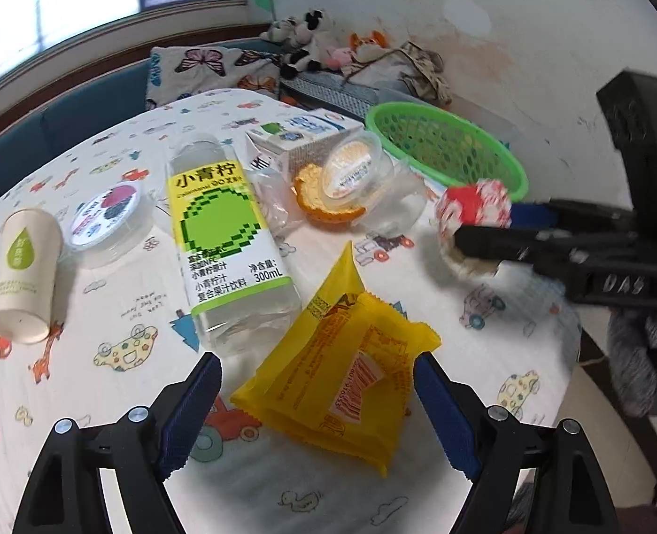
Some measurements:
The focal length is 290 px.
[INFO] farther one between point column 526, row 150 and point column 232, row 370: point column 526, row 150
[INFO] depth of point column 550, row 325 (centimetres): 18.7
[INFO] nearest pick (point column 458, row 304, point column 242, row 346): point column 242, row 346
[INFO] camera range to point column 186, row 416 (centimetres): 7.4
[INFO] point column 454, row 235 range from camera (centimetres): 14.3
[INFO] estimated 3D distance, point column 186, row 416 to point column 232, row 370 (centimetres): 7.3
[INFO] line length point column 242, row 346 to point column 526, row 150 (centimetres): 106.4
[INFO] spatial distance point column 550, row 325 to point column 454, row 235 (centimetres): 14.3
